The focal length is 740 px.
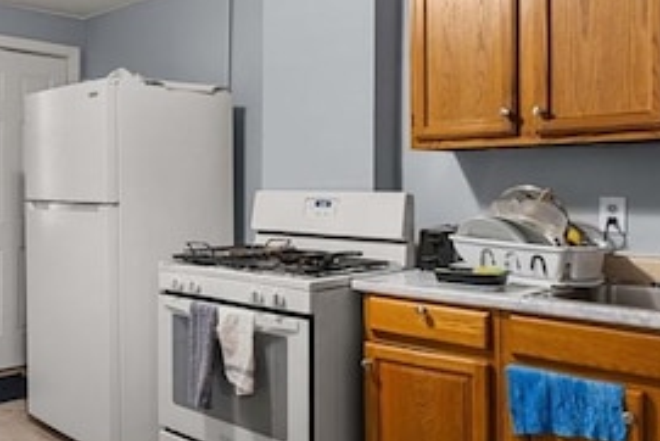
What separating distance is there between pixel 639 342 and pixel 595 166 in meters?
0.83

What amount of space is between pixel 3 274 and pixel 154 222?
152 cm

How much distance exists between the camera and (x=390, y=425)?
250 centimetres

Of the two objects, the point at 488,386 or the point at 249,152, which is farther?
the point at 249,152

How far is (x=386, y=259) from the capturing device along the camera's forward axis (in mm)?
2971

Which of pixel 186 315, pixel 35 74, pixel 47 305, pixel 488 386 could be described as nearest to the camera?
pixel 488 386

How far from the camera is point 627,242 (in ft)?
8.78

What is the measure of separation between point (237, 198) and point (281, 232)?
63 centimetres

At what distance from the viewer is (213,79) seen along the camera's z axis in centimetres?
389

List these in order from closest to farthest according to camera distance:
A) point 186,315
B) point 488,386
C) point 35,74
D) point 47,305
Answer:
1. point 488,386
2. point 186,315
3. point 47,305
4. point 35,74

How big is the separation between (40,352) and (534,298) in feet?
7.79

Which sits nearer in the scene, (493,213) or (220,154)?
(493,213)

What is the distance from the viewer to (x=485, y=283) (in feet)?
8.02

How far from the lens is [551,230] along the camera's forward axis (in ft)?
8.54

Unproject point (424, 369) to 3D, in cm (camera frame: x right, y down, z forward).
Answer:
(27, 46, 242)

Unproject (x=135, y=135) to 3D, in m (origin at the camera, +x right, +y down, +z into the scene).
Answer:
(-0.88, -0.38, 3.19)

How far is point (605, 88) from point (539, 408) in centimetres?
96

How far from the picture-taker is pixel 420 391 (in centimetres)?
243

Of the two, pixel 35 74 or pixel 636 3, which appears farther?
pixel 35 74

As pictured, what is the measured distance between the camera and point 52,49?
4.41m

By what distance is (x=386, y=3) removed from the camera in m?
3.07

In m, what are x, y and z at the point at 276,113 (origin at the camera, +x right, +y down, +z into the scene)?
(-0.26, -0.49, 3.33)

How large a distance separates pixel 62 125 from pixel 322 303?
66.0 inches
